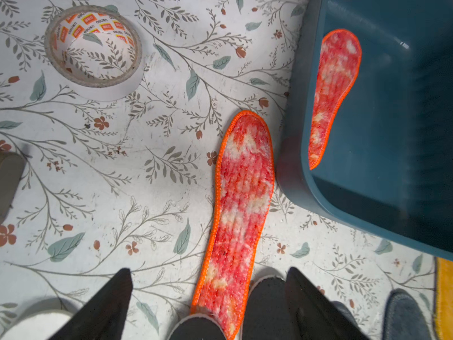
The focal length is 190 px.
(1) fingertips—the red-orange insole at 244,171 distance (inches)?
Solution: 5.7 in
(2) What translation, sideways and vertical only, points the jaws at the tape roll at 93,43 (inches)?
Solution: 5.1 in left, 4.4 in up
(3) How far is the tape roll at 93,43 in front of your fingers, counting only the gripper's forward direction (inches)?
Solution: 7.6 in
